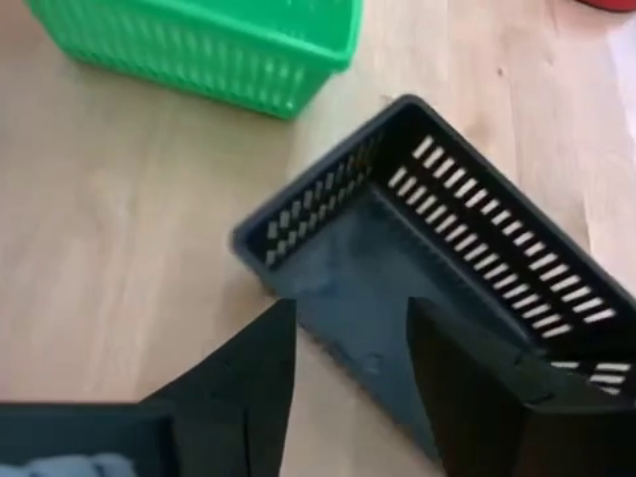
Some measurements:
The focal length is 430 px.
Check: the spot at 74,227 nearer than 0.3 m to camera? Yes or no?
Yes.
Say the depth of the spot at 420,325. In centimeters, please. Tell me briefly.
The z-distance from the camera to the spot at 420,325 is 10 cm.
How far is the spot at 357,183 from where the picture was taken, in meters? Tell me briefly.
The camera is separated from the spot at 357,183 by 0.21 m.
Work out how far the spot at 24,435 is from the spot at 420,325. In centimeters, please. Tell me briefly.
Between the spot at 24,435 and the spot at 420,325, the distance is 8 cm.
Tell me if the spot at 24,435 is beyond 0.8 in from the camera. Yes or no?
Yes.
